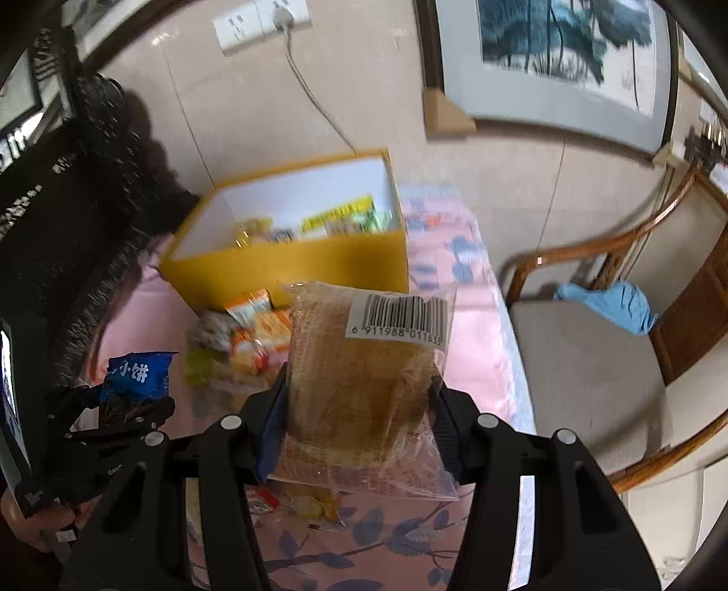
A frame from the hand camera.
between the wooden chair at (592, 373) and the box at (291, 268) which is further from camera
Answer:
The wooden chair
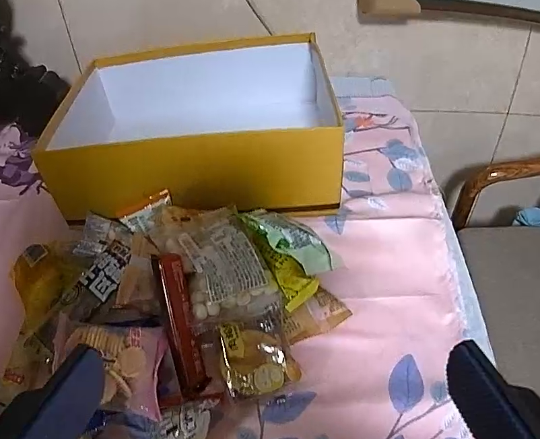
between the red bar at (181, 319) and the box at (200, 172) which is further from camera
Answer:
The box
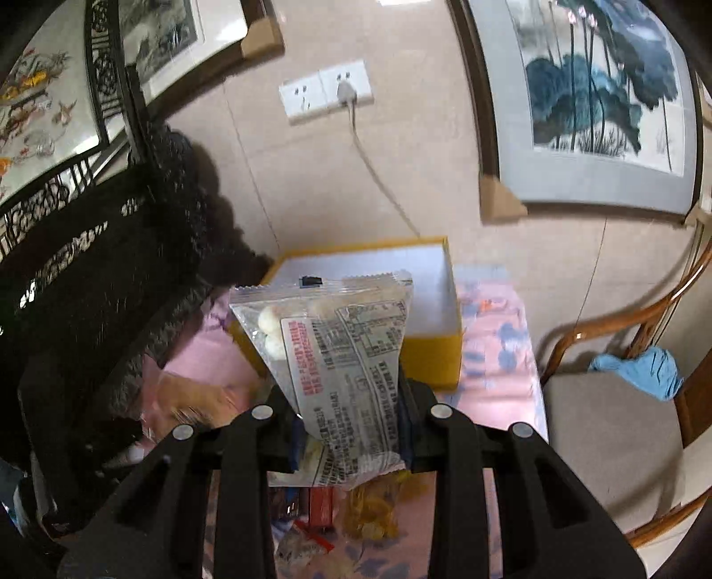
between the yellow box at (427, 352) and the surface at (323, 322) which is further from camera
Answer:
The yellow box at (427, 352)
